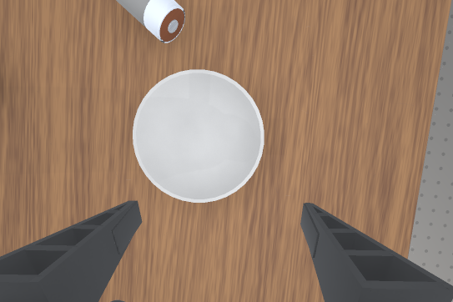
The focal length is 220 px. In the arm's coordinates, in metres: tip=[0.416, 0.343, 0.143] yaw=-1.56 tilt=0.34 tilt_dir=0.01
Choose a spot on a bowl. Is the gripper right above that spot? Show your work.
Bowl: at (198, 136)
Spot straight below the gripper: (231, 184)
Error right in the picture ≈ -0.034 m
Error up in the picture ≈ 0.043 m
Picture right, in the arm's axes = (cos(yaw), sin(yaw)) = (cos(-1.56), sin(-1.56)) = (0.011, -1.000)
Picture up, in the arm's axes = (-sin(yaw), cos(yaw)) = (1.000, 0.011)
Move = error right × picture right + error up × picture up = -0.034 × (0.011, -1.000) + 0.043 × (1.000, 0.011) = (0.043, 0.034) m
New position = tip + move = (0.416, 0.343) + (0.043, 0.034) = (0.459, 0.377) m
Distance to move = √(0.043² + 0.034²) = 0.055 m
Lined up (within 0.02 m)? 0.055 ≥ 0.02, so no
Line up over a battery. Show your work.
Battery: at (146, 3)
Spot straight below the gripper: (231, 184)
Error right in the picture ≈ -0.068 m
Error up in the picture ≈ 0.147 m
Picture right, in the arm's axes = (cos(yaw), sin(yaw)) = (cos(-1.56), sin(-1.56)) = (0.011, -1.000)
Picture up, in the arm's axes = (-sin(yaw), cos(yaw)) = (1.000, 0.011)
Move = error right × picture right + error up × picture up = -0.068 × (0.011, -1.000) + 0.147 × (1.000, 0.011) = (0.146, 0.070) m
New position = tip + move = (0.416, 0.343) + (0.146, 0.070) = (0.562, 0.413) m
Distance to move = √(0.146² + 0.070²) = 0.162 m
Already lined up (within 0.02 m)? 0.162 ≥ 0.02, so no
